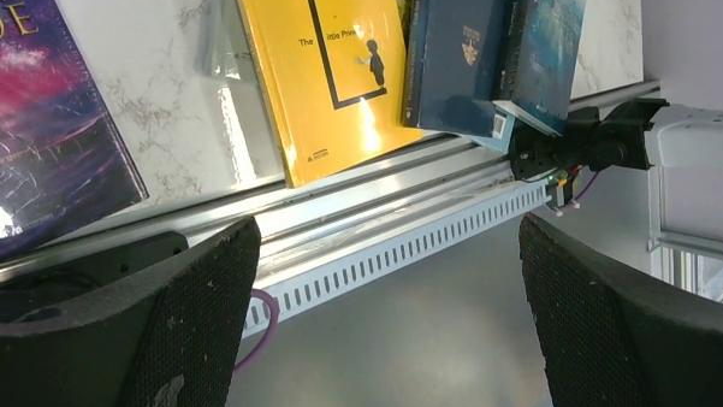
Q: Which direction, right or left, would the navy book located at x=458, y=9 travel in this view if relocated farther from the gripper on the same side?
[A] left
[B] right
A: B
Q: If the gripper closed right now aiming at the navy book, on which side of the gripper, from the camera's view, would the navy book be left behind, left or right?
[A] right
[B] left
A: A
